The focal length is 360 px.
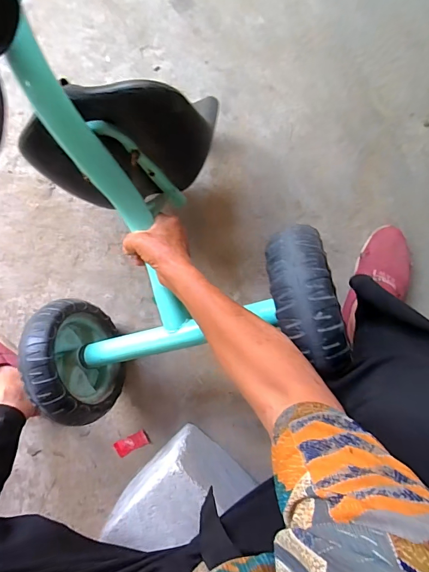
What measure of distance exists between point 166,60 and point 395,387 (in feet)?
2.225

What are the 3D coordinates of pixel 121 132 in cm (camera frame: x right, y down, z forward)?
(-10.9, -17.9, 43.0)

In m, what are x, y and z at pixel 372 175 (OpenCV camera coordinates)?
(0.278, -0.193, 0.652)

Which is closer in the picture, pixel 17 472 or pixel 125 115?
pixel 125 115

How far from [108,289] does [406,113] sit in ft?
2.039

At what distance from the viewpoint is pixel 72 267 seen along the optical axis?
691 millimetres

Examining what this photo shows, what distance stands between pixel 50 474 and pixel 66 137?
0.611m

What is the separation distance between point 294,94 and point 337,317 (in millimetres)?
478

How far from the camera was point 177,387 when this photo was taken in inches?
26.31

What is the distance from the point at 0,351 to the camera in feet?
2.129

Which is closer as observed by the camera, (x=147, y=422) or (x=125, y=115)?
(x=125, y=115)

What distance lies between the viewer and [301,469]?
9.46 inches

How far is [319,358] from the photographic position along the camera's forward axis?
367mm

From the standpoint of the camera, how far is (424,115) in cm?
65.2

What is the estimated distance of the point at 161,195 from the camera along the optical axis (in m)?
0.515

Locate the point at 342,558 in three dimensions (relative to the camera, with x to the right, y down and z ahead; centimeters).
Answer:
(6.4, 13.6, 17.6)

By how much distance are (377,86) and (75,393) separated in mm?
722

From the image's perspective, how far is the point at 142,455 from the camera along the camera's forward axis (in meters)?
0.671

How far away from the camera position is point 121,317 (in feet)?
2.240

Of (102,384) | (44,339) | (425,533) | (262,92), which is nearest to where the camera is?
(425,533)

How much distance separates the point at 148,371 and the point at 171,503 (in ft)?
0.758

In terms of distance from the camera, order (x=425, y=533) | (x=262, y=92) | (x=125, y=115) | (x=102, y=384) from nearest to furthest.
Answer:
(x=425, y=533) → (x=125, y=115) → (x=102, y=384) → (x=262, y=92)
